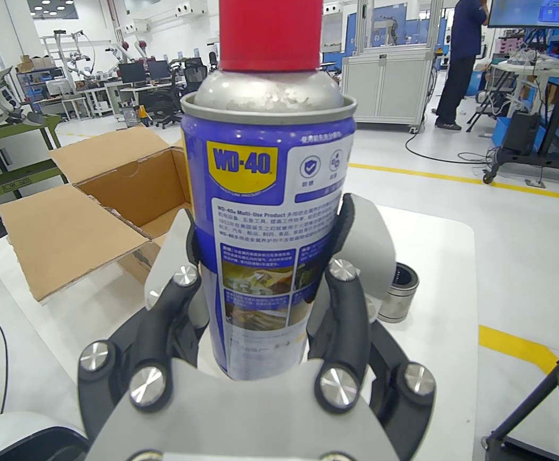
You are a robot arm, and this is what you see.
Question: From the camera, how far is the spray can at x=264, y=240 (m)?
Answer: ~0.091 m

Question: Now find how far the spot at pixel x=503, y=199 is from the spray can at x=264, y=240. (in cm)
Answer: ~231.3 cm

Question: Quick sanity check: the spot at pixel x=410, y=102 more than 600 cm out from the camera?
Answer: no

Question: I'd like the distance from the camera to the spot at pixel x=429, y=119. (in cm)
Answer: ~377.5 cm

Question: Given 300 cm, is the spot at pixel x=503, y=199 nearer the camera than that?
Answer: yes

